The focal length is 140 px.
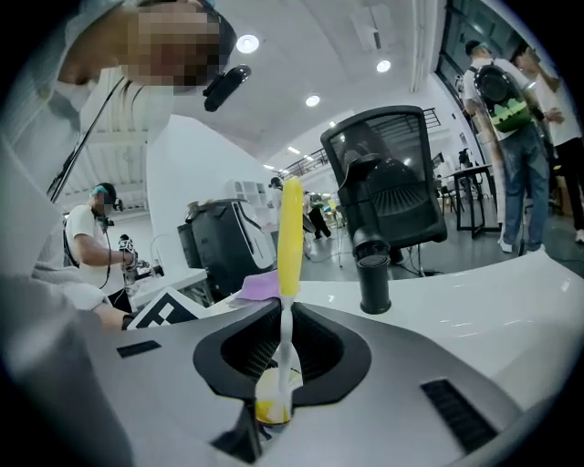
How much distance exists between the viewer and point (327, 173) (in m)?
5.25

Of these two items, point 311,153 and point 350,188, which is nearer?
point 350,188

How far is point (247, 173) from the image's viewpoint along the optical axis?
3.11 meters

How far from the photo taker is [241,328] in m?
0.06

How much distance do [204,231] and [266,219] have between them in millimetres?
2090

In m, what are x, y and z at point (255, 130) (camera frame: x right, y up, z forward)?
(-1.319, 3.933, 4.435)

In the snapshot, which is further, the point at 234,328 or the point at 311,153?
the point at 311,153

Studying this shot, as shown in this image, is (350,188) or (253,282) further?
(253,282)

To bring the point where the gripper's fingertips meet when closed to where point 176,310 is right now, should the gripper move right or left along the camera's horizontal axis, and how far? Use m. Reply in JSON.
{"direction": "left", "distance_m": 0.112}

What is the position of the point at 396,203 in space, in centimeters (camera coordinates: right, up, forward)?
(47.2, 13.7, 52.2)

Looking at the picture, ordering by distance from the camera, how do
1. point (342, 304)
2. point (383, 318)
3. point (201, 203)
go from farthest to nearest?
point (201, 203) > point (342, 304) > point (383, 318)

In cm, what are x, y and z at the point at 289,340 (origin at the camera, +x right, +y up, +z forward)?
(-0.1, -8.2, 9.1)

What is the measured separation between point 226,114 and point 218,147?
215.4cm

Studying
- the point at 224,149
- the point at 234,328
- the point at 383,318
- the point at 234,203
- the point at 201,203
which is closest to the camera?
the point at 234,328

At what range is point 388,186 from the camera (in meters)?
0.51

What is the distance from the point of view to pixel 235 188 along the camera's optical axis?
2611mm

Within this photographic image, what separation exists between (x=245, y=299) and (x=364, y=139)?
67.4 cm

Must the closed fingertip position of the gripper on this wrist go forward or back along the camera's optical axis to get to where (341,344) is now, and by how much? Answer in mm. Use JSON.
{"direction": "back", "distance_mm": 55}

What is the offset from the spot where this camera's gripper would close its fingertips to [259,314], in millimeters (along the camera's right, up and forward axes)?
(-13, 2, -26)

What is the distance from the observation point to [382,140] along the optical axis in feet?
1.40

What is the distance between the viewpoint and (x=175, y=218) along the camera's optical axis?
5.078ft

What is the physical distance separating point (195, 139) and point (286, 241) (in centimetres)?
322.3

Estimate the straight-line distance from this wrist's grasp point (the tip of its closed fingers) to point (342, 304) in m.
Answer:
0.15

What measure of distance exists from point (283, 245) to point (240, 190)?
2.96 m

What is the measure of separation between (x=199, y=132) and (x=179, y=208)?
1.80m

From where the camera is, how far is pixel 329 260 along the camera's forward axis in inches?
77.20

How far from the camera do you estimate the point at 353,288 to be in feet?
0.76
